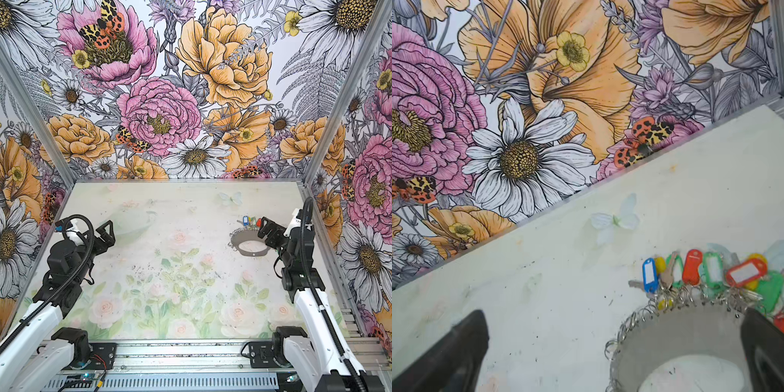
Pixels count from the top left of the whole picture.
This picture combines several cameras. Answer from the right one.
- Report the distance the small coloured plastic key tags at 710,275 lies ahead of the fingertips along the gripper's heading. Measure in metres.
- About 0.171 m
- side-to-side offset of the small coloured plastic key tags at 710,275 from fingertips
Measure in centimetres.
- 12.4 cm to the right
